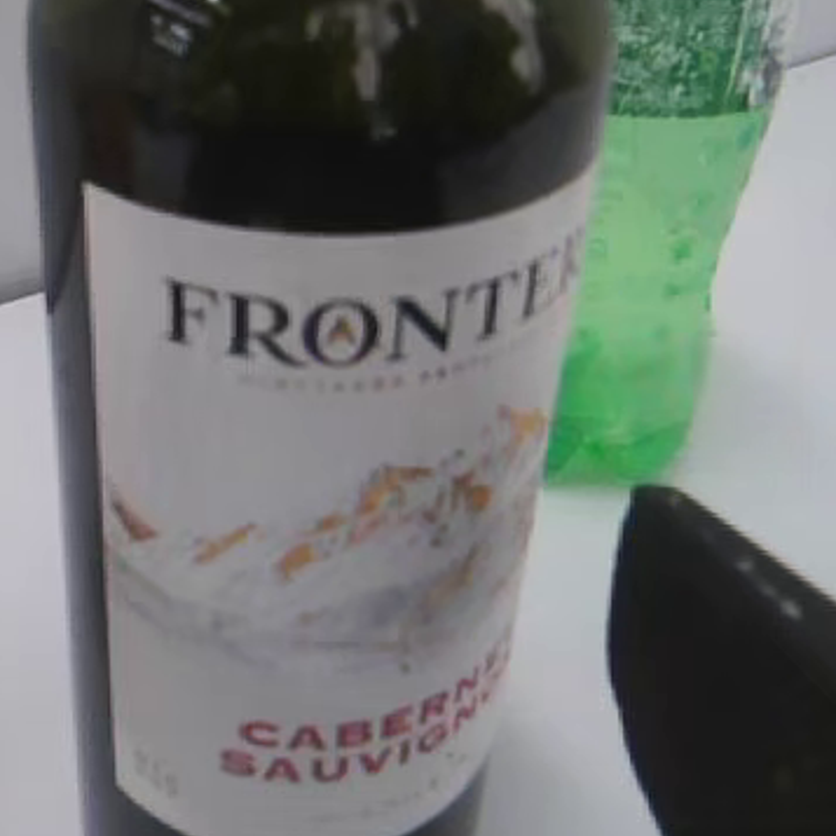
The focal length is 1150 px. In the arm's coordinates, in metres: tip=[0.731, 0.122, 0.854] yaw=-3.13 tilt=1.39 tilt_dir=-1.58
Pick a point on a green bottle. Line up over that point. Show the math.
Green bottle: at (666, 136)
Spot straight below the gripper: (271, 577)
Gap right in the image ≈ 0.074 m
Gap up in the image ≈ 0.113 m
Image right, in the arm's axes = (cos(yaw), sin(yaw)) = (cos(-3.13), sin(-3.13)) = (-1.000, -0.012)
Image up, in the arm's axes = (-sin(yaw), cos(yaw)) = (0.012, -1.000)
Move = gap right · image right + gap up · image up = 0.074 · (-1.000, -0.012) + 0.113 · (0.012, -1.000) = (-0.073, -0.114) m
Target = tip + move = (0.731, 0.122) + (-0.073, -0.114) = (0.658, 0.008) m
Length of the move = √((-0.073)² + (-0.114)²) = 0.135 m
Lined up to begin with (within 0.02 m)? 0.135 ≥ 0.02, so no
